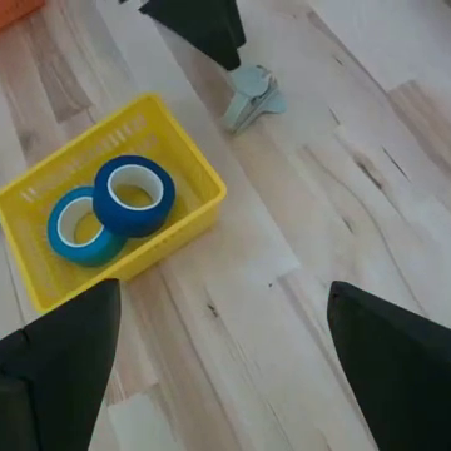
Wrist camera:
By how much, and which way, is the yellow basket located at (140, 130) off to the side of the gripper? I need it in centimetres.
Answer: left: 4.9
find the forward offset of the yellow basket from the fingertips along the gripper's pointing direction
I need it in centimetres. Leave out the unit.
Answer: 24.4
